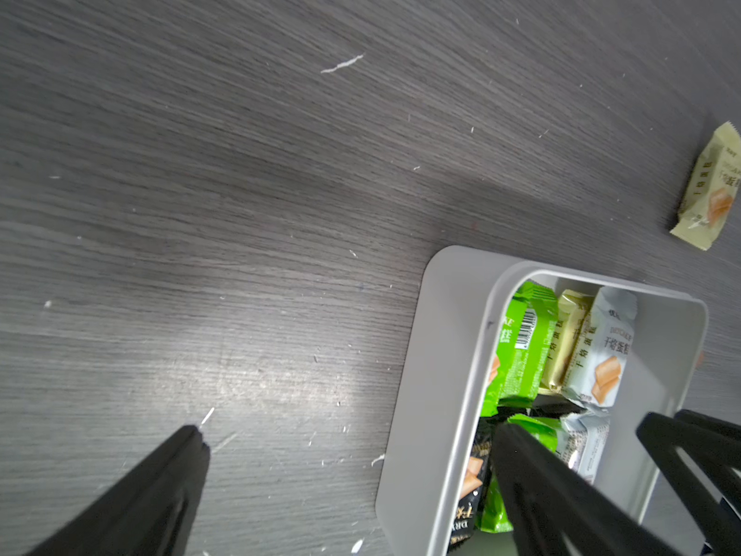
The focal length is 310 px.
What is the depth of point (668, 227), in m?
0.27
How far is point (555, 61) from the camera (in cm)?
19.4
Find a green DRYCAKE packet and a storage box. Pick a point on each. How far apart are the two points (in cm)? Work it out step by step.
Green DRYCAKE packet: pixel (519, 307), depth ≈ 17.5 cm
Storage box: pixel (473, 281), depth ≈ 15.2 cm
Difference across the image ≈ 3.9 cm
Depth difference = 17.5 - 15.2 = 2.3 cm
Straight-line distance = sqrt(difference across the image^2 + depth difference^2) = sqrt(3.9^2 + 2.3^2) = 4.5 cm
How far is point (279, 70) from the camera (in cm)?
13.9
